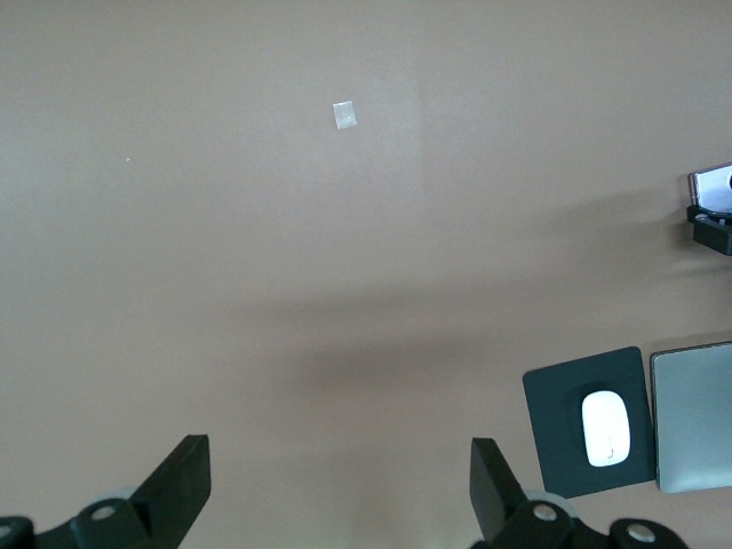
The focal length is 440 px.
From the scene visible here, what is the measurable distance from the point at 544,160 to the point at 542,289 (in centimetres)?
16.4

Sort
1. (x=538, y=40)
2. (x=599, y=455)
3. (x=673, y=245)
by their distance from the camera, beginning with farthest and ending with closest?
(x=599, y=455)
(x=673, y=245)
(x=538, y=40)

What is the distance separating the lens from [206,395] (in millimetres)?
615

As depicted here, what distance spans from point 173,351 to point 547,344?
507mm

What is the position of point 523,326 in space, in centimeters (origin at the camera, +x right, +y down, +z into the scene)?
(20.4, 6.3, 58.8)

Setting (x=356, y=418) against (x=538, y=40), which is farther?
(x=356, y=418)

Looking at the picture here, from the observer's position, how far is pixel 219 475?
0.64 metres

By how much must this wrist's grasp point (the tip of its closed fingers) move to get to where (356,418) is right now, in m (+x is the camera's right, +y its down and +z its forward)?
(-0.008, 0.131, 0.454)

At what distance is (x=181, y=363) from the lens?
1.992ft

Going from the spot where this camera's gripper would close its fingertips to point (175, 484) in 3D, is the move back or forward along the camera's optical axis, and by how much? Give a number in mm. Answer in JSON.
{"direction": "back", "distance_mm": 41}

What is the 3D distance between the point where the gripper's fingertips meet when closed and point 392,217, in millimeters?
427

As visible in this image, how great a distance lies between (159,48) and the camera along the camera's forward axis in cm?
53.1

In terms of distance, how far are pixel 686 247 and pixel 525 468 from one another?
0.37m

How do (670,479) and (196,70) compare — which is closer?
(196,70)

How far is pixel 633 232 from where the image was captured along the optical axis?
562 millimetres

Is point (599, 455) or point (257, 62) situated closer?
point (257, 62)

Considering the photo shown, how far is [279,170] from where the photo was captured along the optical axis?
55.7 centimetres

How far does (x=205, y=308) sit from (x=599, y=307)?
0.52 metres

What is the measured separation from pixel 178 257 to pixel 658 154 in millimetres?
621

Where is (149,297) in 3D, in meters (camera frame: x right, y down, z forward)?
(-0.295, 0.025, 0.590)

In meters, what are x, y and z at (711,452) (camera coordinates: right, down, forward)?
(0.475, 0.240, 0.610)

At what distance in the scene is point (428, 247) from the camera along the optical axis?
1.875 ft

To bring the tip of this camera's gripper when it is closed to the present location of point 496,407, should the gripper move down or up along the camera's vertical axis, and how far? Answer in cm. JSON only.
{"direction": "down", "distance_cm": 11.5}

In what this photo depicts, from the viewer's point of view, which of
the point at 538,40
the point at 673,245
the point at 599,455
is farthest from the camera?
the point at 599,455

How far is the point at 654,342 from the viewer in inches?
23.18

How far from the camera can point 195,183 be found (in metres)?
0.56

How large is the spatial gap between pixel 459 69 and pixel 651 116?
0.793 feet
